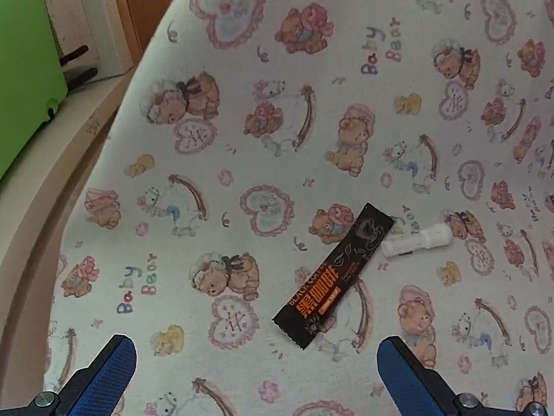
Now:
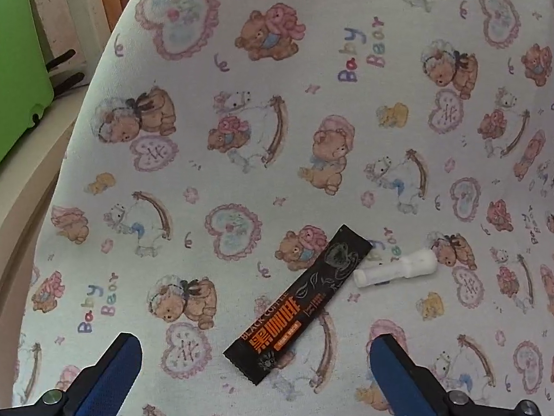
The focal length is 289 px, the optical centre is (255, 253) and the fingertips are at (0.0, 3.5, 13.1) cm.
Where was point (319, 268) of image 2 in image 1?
[351, 239]
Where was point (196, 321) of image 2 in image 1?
[241, 293]
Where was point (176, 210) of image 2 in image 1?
[210, 192]
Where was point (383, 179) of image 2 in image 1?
[399, 162]
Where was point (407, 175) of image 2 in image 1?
[420, 158]
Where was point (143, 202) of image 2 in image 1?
[178, 185]
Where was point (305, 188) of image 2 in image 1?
[331, 170]
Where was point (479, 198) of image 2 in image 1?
[484, 179]
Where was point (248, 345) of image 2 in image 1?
[295, 311]
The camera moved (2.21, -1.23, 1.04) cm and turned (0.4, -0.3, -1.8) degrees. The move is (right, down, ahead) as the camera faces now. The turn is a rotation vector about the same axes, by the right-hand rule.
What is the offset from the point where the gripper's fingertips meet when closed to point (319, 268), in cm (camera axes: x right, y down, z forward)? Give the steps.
In image 1: (351, 239)
Lens distortion: too large to triangulate
Estimated depth ≈ 14.5 cm
Right of the camera = (x - centre x) × depth / focal length = (319 - 255) × 14.5 / 289 = 3.2 cm
Down from the camera = (y - centre y) × depth / focal length = (268 - 253) × 14.5 / 289 = 0.8 cm
Offset = (right, down, depth) - fingertips = (3.2, 0.8, 14.5) - (0.0, 3.5, 13.1) = (3.2, -2.7, 1.4) cm
Is that point where the fingertips would close? no
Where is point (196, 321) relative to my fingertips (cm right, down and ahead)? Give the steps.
In image 1: (241, 293)
Lens distortion: small
With the camera's turn undone = (241, 293) rotated by (-0.4, 0.3, 1.8) degrees = (241, 295)
Shift in x = 241 - 196 = 45 px
Pixels from centre = 241 - 255 = -14 px
Depth = (focal length × move right - pixels from centre × move ahead) / shift = (289 × 2.21 - (-14) × 1.04) / 45 = (638.69 - (-14.56)) / 45 = 653.25 / 45 = 14.5 cm
Right of the camera = (x - centre x) × depth / focal length = (196 - 255) × 14.5 / 289 = -3.0 cm
Down from the camera = (y - centre y) × depth / focal length = (321 - 253) × 14.5 / 289 = 3.4 cm
Offset = (right, down, depth) - fingertips = (-3.0, 3.4, 14.5) - (0.0, 3.5, 13.1) = (-3.0, -0.1, 1.4) cm
Is that point where the fingertips would close? maybe
